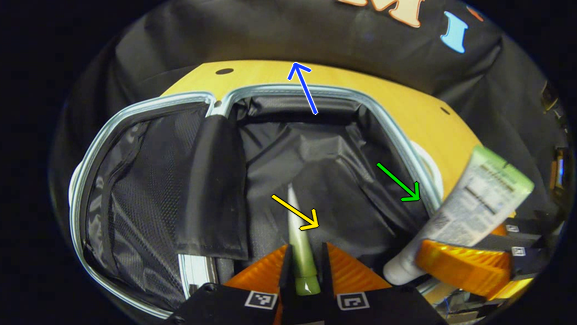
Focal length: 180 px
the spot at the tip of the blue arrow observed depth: 50.1 cm
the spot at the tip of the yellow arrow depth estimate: 17.1 cm
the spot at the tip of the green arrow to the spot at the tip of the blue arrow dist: 55.3 cm
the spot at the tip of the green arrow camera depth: 15.1 cm
